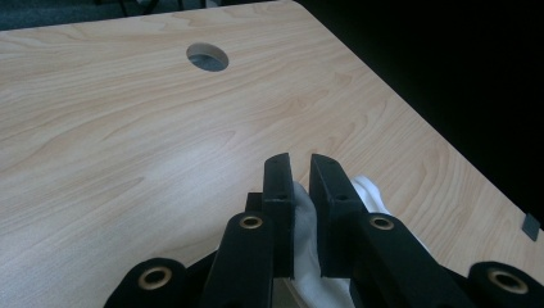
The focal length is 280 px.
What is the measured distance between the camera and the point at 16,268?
0.165 metres

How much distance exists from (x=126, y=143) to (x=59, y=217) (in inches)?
2.88

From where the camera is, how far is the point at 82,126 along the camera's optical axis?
22.8 centimetres

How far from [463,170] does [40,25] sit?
1.528 metres

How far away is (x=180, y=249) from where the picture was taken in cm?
20.3

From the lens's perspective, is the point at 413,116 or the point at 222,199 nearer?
the point at 222,199

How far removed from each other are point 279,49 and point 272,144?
0.557 feet

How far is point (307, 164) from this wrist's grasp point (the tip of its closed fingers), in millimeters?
182

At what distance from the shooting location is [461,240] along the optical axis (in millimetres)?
314

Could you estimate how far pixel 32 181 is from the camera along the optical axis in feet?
0.633

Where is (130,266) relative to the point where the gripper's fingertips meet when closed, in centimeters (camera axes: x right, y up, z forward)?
(-10.5, -6.8, 7.3)

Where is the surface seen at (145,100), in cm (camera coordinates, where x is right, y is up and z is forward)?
(-12.0, 5.1, 26.4)

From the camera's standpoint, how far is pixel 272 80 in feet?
1.143

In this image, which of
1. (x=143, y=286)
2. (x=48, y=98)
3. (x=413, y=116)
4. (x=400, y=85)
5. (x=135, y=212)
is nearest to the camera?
(x=143, y=286)

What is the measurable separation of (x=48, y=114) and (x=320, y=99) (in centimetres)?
28.3

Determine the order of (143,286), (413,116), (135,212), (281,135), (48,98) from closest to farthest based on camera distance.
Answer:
(143,286)
(135,212)
(48,98)
(281,135)
(413,116)

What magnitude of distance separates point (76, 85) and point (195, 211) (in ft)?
0.517

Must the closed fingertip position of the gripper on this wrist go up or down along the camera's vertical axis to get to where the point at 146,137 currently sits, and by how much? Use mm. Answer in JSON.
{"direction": "up", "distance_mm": 22}

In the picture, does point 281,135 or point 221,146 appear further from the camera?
point 281,135

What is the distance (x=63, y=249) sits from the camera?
17.8cm

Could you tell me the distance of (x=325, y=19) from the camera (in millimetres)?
534

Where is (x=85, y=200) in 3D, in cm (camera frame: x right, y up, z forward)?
(-13.4, -3.3, 19.9)

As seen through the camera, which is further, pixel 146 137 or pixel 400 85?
pixel 400 85

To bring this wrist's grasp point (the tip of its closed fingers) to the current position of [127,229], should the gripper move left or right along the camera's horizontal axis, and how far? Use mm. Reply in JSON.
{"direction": "left", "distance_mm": 113}

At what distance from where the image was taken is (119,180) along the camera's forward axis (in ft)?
0.706

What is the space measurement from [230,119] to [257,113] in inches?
1.33

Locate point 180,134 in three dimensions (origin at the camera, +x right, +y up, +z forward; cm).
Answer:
(-8.5, 1.9, 25.7)
